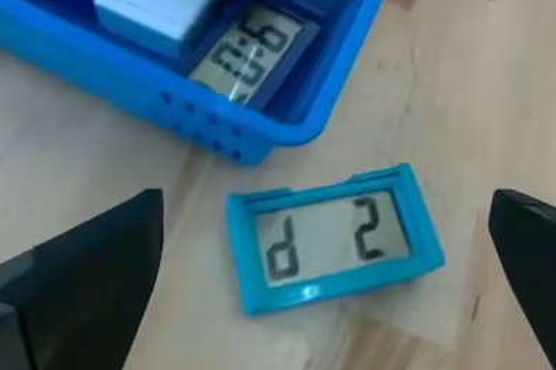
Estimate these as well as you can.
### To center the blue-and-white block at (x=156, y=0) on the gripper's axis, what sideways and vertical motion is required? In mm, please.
Go 58 mm to the left and 41 mm up.

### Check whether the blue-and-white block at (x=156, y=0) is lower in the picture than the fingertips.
No.

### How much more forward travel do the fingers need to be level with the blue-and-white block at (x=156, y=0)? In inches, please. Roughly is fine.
Around 3 in to go.

